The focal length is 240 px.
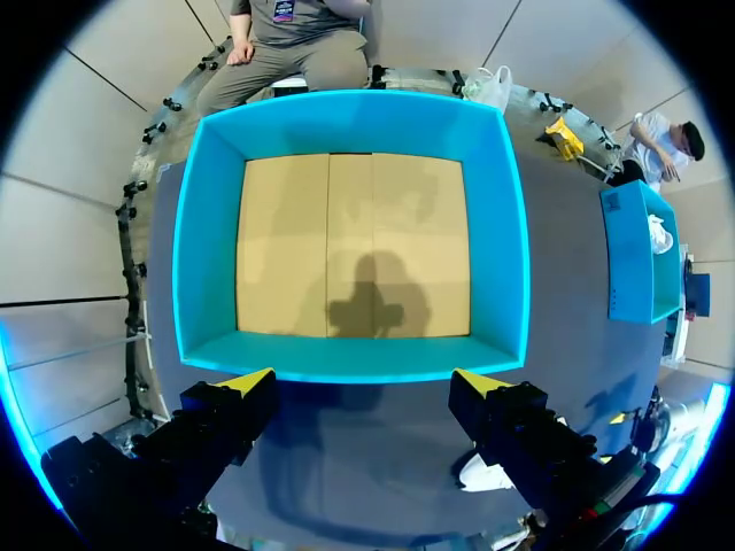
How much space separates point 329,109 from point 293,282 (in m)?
0.239

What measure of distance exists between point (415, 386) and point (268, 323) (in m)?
0.242

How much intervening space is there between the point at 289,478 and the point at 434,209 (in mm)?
552

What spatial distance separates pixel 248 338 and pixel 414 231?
280 mm

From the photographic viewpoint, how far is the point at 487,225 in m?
0.282

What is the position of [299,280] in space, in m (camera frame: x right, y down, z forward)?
(-0.095, -0.001, 0.339)

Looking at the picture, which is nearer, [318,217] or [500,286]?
[500,286]

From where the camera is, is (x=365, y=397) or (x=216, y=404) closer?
(x=216, y=404)

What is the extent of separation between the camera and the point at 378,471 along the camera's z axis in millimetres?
343

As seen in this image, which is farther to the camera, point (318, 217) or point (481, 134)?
point (318, 217)

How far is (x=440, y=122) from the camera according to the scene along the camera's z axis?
24.5 centimetres

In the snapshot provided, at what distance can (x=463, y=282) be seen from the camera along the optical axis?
0.343 meters

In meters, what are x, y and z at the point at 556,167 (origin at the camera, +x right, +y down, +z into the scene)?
(0.400, -0.239, 0.348)

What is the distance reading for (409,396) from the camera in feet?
1.128

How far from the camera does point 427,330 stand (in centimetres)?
34.0

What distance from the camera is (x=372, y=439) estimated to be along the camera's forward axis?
34.3cm

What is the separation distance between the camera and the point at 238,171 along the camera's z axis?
318 millimetres

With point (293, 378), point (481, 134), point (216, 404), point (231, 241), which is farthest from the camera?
point (231, 241)

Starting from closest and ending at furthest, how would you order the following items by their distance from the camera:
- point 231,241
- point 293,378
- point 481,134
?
point 293,378 < point 481,134 < point 231,241

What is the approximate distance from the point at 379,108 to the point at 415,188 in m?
0.139

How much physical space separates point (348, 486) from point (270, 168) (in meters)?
0.587

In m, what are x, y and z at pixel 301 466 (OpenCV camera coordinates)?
(-0.119, 0.344, 0.342)

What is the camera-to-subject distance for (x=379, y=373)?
0.210m
